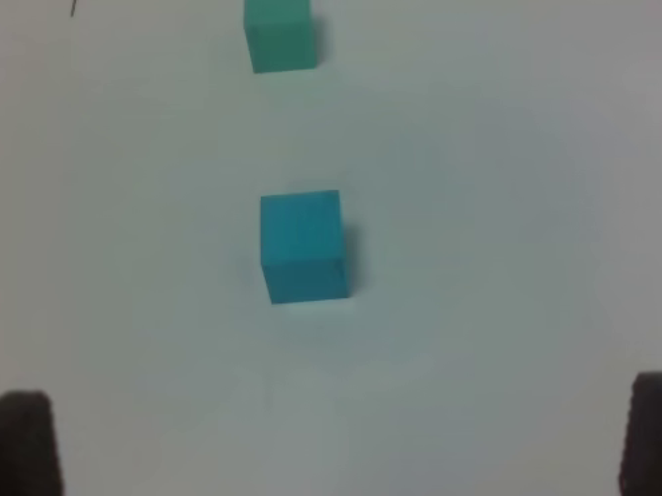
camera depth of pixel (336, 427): 14.5 in.
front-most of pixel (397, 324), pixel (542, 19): Pixel (397, 324).
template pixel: Not in frame.
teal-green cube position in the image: (278, 22)
